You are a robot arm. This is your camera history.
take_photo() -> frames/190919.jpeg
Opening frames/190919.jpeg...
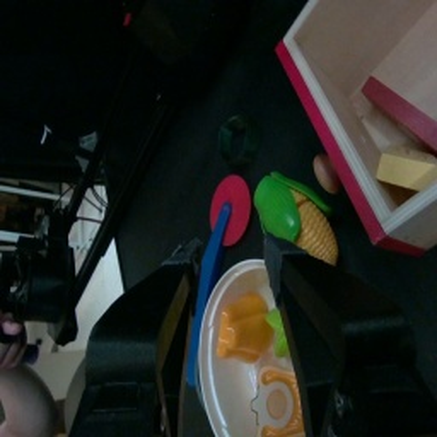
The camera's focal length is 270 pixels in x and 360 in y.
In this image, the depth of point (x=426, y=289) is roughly 7.3 inches.
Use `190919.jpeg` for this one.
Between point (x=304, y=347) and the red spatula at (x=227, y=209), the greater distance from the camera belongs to the red spatula at (x=227, y=209).
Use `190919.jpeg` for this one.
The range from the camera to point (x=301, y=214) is 8.9 inches.
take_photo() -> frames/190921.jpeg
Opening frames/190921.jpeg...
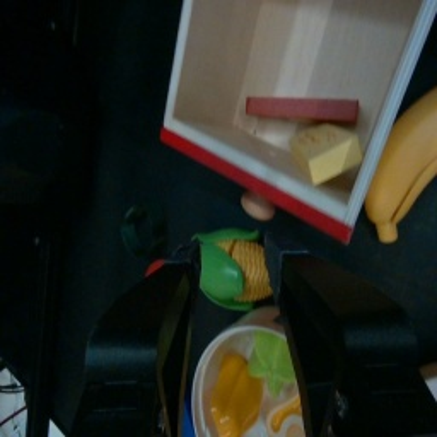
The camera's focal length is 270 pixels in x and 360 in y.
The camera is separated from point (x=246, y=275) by 8.7 inches.
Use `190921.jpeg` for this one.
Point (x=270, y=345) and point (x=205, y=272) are 2.7 inches apart.
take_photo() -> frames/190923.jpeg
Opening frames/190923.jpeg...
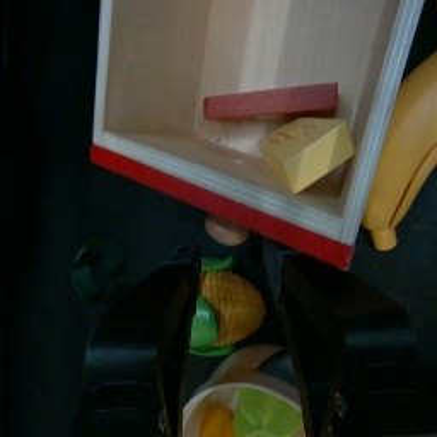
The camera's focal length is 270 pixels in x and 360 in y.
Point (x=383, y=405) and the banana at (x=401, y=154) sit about 4.1 inches from each other.
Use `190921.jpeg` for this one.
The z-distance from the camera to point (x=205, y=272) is 8.9 inches.
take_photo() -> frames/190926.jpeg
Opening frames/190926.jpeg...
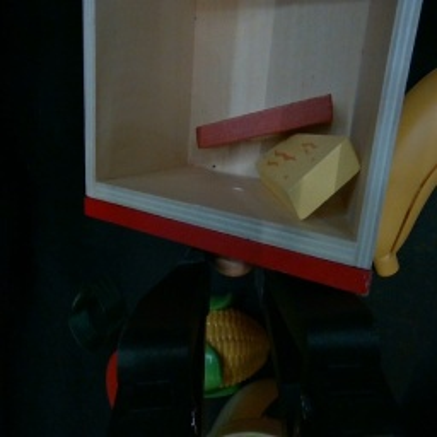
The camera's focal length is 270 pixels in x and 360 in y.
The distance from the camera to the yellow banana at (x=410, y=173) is 5.1 inches.
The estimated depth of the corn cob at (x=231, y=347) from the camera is 6.9 inches.
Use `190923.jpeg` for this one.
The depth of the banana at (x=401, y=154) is 5.2 inches.
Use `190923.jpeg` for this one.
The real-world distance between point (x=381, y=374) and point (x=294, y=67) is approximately 5.9 inches.
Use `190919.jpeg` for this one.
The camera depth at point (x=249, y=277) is 9.4 inches.
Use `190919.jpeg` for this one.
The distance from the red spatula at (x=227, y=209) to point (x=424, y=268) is 7.3 inches.
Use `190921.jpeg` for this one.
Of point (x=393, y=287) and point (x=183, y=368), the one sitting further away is point (x=393, y=287).
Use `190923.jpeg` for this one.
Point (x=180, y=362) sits 4.2 inches from the camera.
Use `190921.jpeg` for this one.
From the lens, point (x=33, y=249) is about 14.6 inches away.
